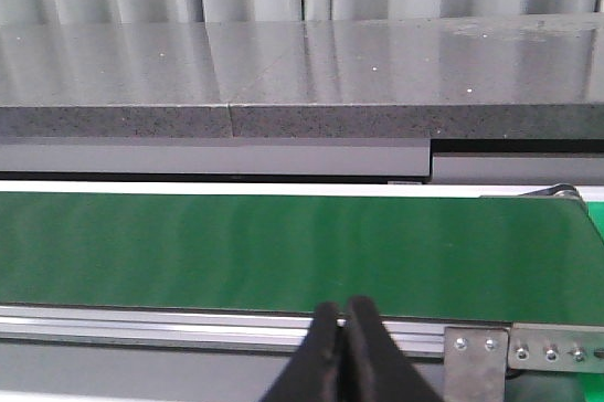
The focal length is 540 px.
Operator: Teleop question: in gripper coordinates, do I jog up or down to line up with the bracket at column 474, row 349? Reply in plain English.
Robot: In the end effector's frame, pointing straight at the bracket at column 474, row 349 requires the gripper to move down.
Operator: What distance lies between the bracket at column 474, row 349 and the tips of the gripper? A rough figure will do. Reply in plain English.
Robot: The straight-line distance between the gripper tips and the bracket at column 474, row 349 is 19 centimetres.
